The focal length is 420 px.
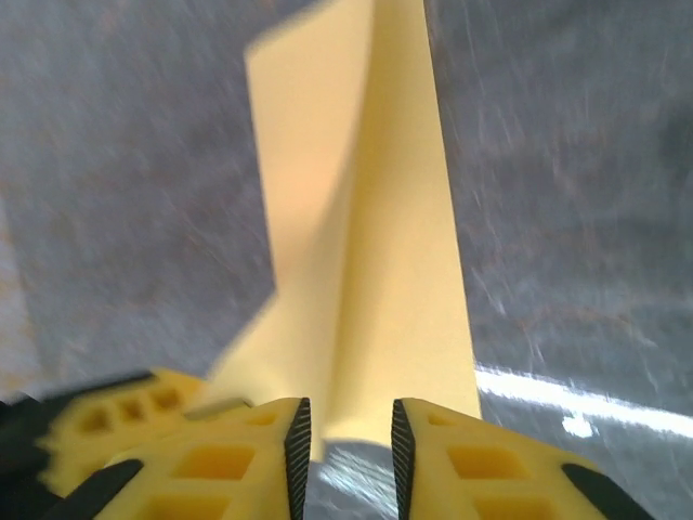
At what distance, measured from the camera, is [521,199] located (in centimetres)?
13.7

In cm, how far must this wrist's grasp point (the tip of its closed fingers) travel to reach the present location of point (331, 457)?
14.7

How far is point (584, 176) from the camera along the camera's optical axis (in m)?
0.125

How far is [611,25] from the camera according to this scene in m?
0.114

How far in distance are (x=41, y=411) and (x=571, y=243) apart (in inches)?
7.21

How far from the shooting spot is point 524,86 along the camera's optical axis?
0.130 meters

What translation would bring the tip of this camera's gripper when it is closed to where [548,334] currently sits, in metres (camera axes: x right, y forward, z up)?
(0.065, 0.046, 0.009)

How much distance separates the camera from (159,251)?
29.7 cm

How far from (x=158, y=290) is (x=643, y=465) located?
0.972 feet

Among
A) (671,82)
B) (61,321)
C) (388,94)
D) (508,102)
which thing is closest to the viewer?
(671,82)

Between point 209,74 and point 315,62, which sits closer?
point 315,62

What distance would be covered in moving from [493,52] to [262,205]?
13.0cm

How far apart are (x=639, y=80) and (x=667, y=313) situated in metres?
0.064

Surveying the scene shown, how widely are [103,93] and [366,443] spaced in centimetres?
30.0

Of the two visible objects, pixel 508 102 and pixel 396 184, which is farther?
pixel 396 184

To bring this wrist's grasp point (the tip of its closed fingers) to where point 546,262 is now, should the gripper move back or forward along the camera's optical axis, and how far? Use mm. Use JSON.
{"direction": "forward", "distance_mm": 42}

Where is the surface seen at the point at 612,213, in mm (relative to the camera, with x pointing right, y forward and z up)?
(76, 122, 12)

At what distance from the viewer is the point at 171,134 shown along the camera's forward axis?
0.260 m

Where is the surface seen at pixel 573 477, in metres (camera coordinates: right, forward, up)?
(0.032, 0.060, -0.032)

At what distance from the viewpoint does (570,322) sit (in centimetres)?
13.5

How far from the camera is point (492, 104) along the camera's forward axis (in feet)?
0.450

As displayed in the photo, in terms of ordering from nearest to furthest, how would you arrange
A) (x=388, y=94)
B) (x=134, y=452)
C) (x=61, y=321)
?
1. (x=134, y=452)
2. (x=388, y=94)
3. (x=61, y=321)

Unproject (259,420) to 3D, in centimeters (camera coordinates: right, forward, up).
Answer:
(-1.7, 7.8, -3.0)

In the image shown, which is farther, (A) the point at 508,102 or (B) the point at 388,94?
(B) the point at 388,94

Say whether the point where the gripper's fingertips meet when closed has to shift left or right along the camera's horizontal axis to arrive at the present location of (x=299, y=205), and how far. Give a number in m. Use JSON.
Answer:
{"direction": "left", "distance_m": 0.025}

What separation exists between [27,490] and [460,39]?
0.196 m

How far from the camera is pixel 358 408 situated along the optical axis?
0.202 metres
